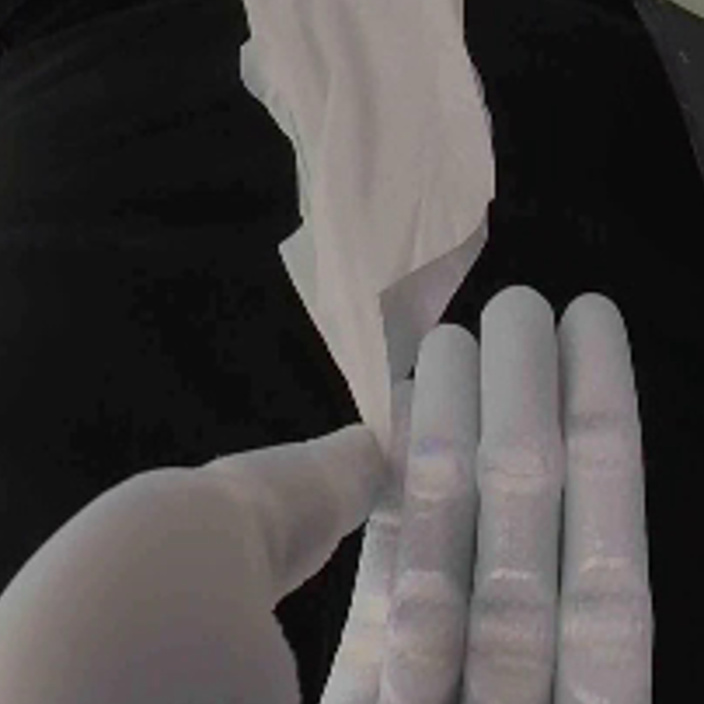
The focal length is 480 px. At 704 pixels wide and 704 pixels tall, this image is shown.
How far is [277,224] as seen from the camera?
76.9 centimetres

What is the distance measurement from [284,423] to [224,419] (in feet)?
0.302

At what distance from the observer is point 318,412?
0.658 metres

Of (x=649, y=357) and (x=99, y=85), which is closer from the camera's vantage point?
(x=649, y=357)

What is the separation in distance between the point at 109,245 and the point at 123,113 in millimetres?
280

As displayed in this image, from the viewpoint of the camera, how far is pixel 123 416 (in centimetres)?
71.2

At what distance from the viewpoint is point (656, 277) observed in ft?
2.008

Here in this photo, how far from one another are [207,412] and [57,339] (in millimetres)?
363

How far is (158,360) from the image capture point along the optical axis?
0.732 meters

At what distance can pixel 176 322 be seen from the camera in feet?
2.458

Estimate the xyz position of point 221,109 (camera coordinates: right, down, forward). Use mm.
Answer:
(-233, -382, 877)

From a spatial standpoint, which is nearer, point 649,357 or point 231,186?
point 649,357

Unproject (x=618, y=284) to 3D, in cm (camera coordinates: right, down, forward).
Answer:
(36.2, -9.3, 61.7)

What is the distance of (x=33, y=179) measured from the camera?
955 millimetres

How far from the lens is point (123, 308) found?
78.1 centimetres

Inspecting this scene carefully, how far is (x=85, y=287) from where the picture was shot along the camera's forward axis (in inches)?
32.09

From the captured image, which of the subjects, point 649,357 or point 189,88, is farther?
point 189,88

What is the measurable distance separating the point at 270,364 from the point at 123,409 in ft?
0.839

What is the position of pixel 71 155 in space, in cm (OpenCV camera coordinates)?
(-59.5, -38.9, 94.2)

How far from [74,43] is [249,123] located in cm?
67.0

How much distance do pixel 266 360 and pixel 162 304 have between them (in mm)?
217
